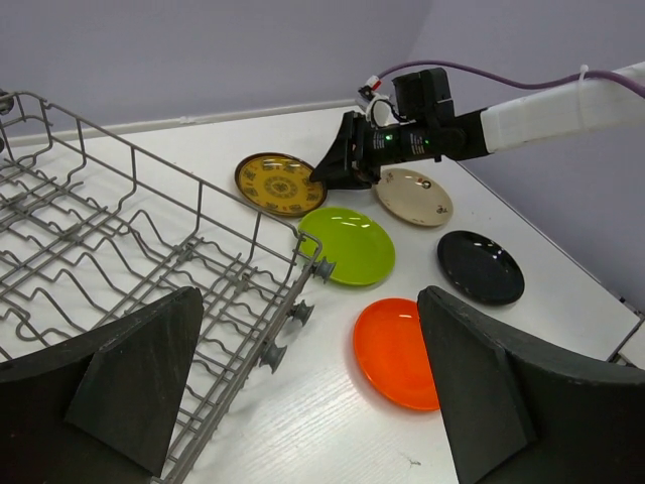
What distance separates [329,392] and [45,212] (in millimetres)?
413

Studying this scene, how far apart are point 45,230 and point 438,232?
57.4 cm

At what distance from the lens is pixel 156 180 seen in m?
0.582

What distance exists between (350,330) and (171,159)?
1.269ft

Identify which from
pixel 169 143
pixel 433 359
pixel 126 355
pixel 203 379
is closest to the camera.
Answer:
pixel 126 355

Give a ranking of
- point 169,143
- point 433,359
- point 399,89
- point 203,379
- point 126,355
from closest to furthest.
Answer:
point 126,355
point 433,359
point 203,379
point 399,89
point 169,143

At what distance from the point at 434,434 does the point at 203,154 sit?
0.531 m

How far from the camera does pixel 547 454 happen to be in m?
0.066

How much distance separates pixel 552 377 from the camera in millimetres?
62

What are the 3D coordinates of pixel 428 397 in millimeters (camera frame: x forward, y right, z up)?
(451, 119, -172)

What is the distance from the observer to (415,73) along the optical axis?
531mm

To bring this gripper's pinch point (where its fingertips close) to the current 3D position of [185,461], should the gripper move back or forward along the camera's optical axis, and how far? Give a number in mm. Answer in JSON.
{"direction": "forward", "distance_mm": 180}

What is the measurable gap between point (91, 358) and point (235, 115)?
0.743 meters

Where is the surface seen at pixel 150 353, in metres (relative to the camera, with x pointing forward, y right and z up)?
(0.104, -0.047, -0.028)

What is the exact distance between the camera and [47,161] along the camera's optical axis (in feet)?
1.798

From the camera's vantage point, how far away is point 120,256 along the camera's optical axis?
1.549 feet

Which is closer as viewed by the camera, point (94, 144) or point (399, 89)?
point (399, 89)

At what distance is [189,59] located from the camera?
0.646 m

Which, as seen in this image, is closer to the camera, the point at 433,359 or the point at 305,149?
the point at 433,359

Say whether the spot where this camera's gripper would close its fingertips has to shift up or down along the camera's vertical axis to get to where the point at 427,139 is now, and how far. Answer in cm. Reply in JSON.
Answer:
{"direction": "up", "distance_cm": 16.4}

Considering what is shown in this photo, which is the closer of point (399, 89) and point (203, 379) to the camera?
point (203, 379)

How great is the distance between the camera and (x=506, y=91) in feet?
2.596

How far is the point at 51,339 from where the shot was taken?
39.2cm

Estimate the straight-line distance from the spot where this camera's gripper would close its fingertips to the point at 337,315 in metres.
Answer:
0.365

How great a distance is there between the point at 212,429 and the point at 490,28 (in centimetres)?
85.1

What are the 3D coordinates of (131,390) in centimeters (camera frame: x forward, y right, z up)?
(9.5, -4.7, -3.5)

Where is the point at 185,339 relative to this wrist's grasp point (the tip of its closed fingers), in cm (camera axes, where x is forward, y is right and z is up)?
(-1.9, -4.1, -1.4)
